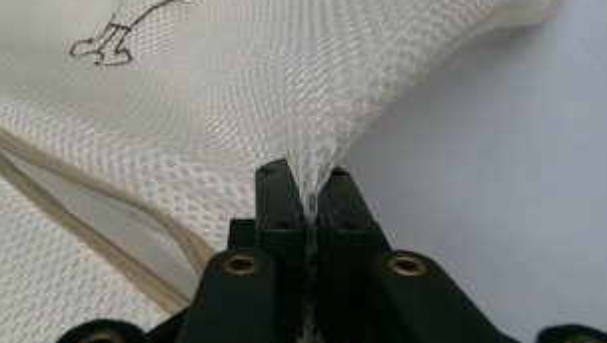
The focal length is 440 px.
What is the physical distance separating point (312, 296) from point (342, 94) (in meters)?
0.050

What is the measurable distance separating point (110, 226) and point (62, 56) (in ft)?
0.396

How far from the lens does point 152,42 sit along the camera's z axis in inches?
8.32

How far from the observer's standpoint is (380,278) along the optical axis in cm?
6.8

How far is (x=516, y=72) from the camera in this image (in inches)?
8.98

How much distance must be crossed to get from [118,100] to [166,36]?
5.3cm

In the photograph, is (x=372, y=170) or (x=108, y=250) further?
(x=372, y=170)

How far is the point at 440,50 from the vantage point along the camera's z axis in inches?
5.15

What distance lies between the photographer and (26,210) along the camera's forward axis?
15.1 cm

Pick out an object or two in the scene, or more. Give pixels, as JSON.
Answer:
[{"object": "mesh", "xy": [138, 92]}]

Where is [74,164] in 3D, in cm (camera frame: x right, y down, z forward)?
(-7.8, -0.2, 14.0)

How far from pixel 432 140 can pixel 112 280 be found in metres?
0.153

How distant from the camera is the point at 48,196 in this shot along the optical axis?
0.499 feet

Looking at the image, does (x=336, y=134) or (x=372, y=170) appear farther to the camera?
(x=372, y=170)

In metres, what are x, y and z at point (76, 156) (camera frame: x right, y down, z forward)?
(-0.077, -0.005, 0.141)

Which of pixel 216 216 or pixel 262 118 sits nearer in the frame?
pixel 216 216

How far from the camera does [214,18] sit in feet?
0.671

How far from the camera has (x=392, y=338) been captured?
6.3 cm
